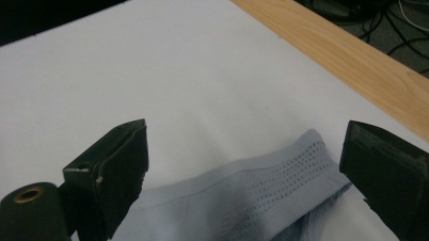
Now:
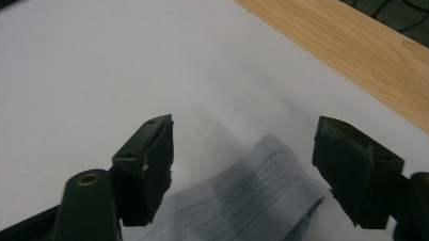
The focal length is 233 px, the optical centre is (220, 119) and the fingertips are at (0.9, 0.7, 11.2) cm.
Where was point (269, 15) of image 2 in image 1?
[295, 42]
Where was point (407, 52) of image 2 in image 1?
[410, 81]
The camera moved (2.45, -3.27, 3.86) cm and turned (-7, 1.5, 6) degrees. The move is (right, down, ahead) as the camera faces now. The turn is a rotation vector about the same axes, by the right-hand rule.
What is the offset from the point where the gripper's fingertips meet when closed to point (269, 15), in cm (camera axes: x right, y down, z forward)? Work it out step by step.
Match in image 1: (295, 42)
Lens distortion: small
With the camera's turn undone = (295, 42) rotated by (7, -1.5, -6) degrees = (282, 2)
Shift in x = 282 - 269 = 13 px
Pixels from centre = 282 - 220 = 62 px
Depth = (focal length * move right - pixels from centre * move ahead) / shift = (233 * 2.45 - 62 * 3.86) / 13 = (570.85 - 239.32) / 13 = 331.53 / 13 = 25.5 cm
Right of the camera = (x - centre x) * depth / focal length = (269 - 220) * 25.5 / 233 = 5.4 cm
Down from the camera = (y - centre y) * depth / focal length = (15 - 119) * 25.5 / 233 = -11.4 cm
From the fingertips = (right, down, depth) - fingertips = (5.4, -11.4, 25.5) - (0.9, 0.7, 11.2) = (4.5, -12.1, 14.3) cm
Would the fingertips close on that exact spot? no
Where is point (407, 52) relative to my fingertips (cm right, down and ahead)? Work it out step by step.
Match in image 1: (410, 81)
Lens distortion: small
With the camera's turn undone = (410, 81) rotated by (7, -1.5, -6) degrees = (400, 32)
Shift in y = 32 - 52 = -20 px
Pixels from centre = 32 - 119 = -87 px
Depth = (focal length * move down - pixels from centre * move ahead) / shift = (233 * (-3.27) - (-87) * 3.86) / (-20) = (-761.91 - (-335.82)) / (-20) = -426.09 / (-20) = 21.3 cm
Right of the camera: about 17.3 cm
Down from the camera: about -6.1 cm
From the fingertips = (right, down, depth) - fingertips = (17.3, -6.1, 21.3) - (0.9, 0.7, 11.2) = (16.4, -6.8, 10.1) cm
Would the fingertips close on that exact spot? no
